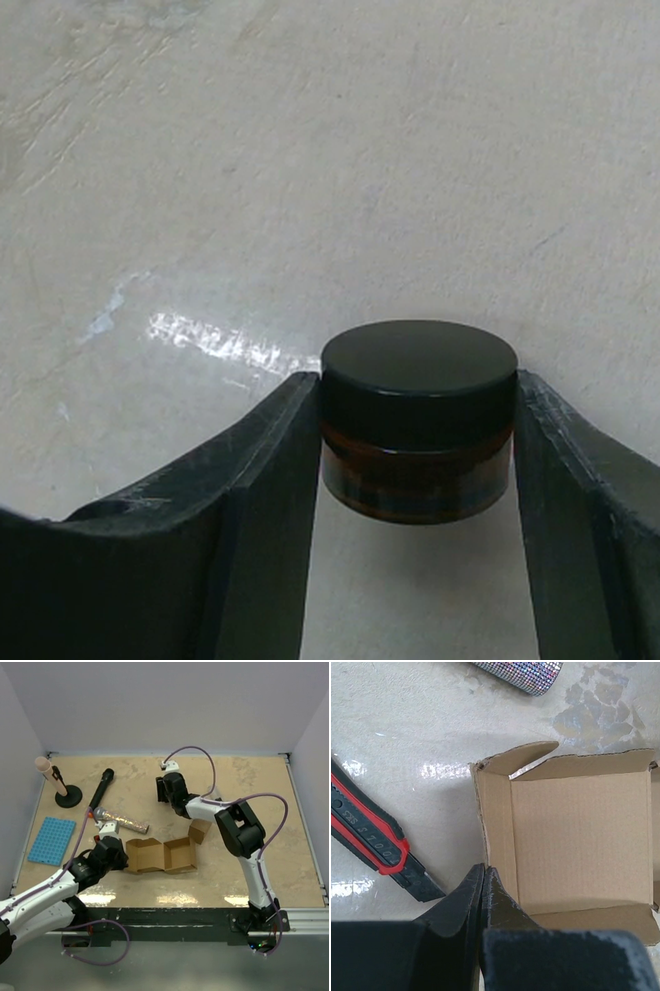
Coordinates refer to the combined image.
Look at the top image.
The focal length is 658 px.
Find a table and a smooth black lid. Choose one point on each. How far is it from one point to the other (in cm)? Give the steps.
Table: at (629, 100), depth ≈ 19.7 cm
Smooth black lid: at (417, 363), depth ≈ 14.1 cm
Offset in the image plane ≈ 9.8 cm
Depth offset = 19.7 - 14.1 = 5.6 cm
Distance = √(offset in the image plane² + depth offset²) = √(9.8² + 5.6²) = 11.3 cm
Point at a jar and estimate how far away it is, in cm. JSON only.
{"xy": [417, 475], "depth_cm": 13.0}
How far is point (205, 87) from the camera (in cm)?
20.8
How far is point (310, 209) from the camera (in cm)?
19.7
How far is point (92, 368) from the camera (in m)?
0.19
